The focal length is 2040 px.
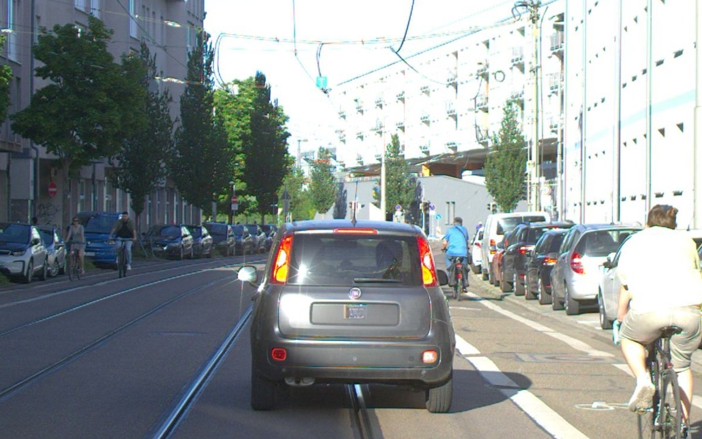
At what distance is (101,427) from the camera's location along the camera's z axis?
14900 mm

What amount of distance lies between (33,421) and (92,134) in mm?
52737

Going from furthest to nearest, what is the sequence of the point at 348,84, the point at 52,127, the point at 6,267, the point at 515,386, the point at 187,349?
the point at 52,127, the point at 348,84, the point at 6,267, the point at 187,349, the point at 515,386

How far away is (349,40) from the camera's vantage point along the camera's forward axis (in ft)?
206

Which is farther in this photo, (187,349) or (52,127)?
(52,127)

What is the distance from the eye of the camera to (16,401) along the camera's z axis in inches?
676

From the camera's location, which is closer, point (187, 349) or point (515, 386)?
point (515, 386)

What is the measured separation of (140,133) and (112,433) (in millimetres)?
52940

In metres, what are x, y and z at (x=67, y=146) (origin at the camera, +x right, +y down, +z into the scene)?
(-9.23, -2.35, 66.43)

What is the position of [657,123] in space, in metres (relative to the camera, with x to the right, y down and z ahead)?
(7.72, -2.41, 51.46)

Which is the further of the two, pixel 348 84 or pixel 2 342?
pixel 348 84

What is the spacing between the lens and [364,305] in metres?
15.5

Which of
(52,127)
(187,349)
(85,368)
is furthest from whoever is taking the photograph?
(52,127)

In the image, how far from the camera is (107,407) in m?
16.5

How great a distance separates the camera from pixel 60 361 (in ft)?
71.7

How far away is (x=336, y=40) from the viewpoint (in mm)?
62909

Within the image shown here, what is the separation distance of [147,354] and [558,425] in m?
8.08

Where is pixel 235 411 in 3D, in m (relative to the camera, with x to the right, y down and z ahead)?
(-0.91, 1.52, 16.16)

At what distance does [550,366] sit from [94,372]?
16.9 ft

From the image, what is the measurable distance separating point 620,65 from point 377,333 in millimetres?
47609

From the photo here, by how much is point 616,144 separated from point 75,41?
18.2 meters

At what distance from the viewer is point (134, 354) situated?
22832 millimetres

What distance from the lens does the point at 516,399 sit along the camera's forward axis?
17921mm
